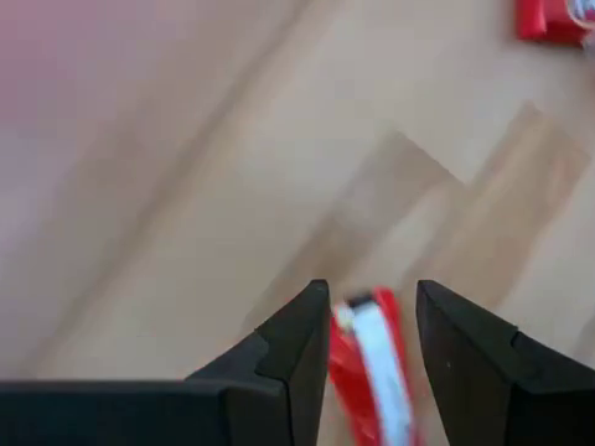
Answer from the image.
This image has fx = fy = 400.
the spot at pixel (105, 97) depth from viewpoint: 16 cm
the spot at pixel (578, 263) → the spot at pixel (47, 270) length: 22 cm
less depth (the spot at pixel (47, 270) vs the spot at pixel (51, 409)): The spot at pixel (51, 409)
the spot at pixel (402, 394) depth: 16 cm
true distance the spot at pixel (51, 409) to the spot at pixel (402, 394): 14 cm
